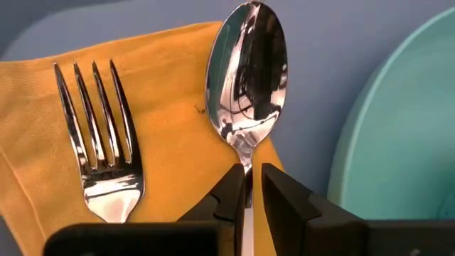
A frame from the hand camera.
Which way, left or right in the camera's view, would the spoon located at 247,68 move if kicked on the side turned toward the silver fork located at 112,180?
Right
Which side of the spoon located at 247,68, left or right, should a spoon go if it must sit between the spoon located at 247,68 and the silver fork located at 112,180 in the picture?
Left
